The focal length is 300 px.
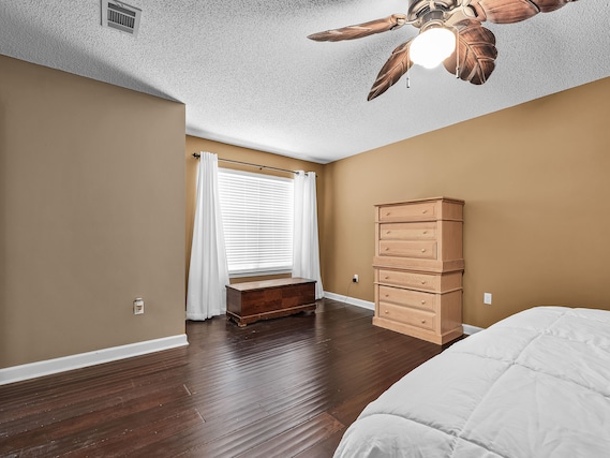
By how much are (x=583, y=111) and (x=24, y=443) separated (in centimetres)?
467

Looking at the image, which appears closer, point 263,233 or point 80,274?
point 80,274

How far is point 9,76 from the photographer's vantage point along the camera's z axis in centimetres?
237

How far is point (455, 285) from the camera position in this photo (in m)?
3.34

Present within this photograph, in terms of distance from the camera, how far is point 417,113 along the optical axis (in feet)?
10.7

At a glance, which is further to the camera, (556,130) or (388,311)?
(388,311)

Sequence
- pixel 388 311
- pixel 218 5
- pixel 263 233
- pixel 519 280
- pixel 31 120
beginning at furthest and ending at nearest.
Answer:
pixel 263 233
pixel 388 311
pixel 519 280
pixel 31 120
pixel 218 5

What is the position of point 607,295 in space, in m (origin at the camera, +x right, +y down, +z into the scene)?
(2.56, 0.56, 2.49)

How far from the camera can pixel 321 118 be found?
11.2 feet

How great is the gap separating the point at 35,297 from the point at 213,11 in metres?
2.53

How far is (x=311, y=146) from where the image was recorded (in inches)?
177

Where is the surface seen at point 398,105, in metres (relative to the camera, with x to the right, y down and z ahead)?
(0.97, -1.27, 3.09)

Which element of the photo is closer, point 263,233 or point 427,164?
point 427,164

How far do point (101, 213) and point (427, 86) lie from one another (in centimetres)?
312

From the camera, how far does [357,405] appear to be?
78.6 inches

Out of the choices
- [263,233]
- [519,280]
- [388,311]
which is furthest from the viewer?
[263,233]

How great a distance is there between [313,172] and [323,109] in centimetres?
207

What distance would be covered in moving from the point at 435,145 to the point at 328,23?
94.3 inches

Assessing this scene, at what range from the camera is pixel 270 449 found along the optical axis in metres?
1.60

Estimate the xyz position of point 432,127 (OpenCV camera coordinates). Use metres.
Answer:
(1.58, -1.26, 3.68)

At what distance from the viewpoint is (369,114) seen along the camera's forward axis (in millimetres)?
3302

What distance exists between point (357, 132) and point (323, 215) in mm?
1962

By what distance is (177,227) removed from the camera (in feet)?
10.2
